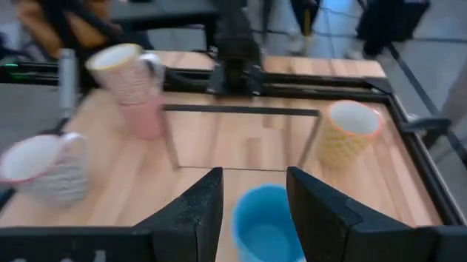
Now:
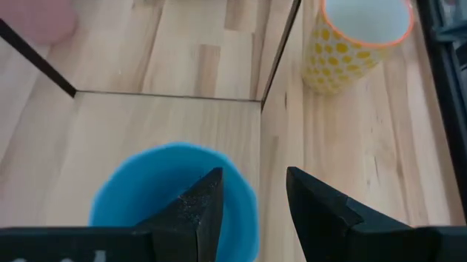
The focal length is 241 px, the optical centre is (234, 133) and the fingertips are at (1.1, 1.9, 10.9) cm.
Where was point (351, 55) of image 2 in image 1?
[349, 141]
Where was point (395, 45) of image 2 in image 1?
[375, 135]
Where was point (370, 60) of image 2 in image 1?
[361, 144]
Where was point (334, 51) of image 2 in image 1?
[338, 139]
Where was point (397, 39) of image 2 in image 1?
[374, 131]
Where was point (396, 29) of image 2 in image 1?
[372, 126]
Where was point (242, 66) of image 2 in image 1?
[277, 150]
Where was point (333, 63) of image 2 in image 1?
[338, 146]
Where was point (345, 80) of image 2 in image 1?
[348, 157]
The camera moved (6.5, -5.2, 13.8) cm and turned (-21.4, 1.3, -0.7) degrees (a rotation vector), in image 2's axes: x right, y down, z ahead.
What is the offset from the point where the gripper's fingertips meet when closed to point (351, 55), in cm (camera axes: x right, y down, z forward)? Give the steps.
Match in image 1: (349, 141)
Lens distortion: small
Without the rotation = (349, 141) rotated by (21.4, -1.3, 0.7) degrees = (349, 50)
Disparity in y = 50 - 55 = -5 px, too small to triangulate
Depth by eye: about 22.4 cm
Right of the camera: about 11.1 cm
Down from the camera: about -7.4 cm
From the fingertips = (right, down, depth) - fingertips = (11.1, -7.4, 22.4) - (1.1, 1.9, 10.9) = (10.0, -9.3, 11.5) cm
If I closed now, would that point be between the fingertips? no
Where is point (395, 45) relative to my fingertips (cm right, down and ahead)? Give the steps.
Match in image 1: (375, 135)
Lens distortion: small, but there's too little parallax to triangulate reliably
Depth by eye: about 21.5 cm
Right of the camera: about 14.6 cm
Down from the camera: about -8.0 cm
From the fingertips = (right, down, depth) - fingertips = (14.6, -8.0, 21.5) - (1.1, 1.9, 10.9) = (13.5, -9.9, 10.6) cm
If I closed now, would that point be between the fingertips? no
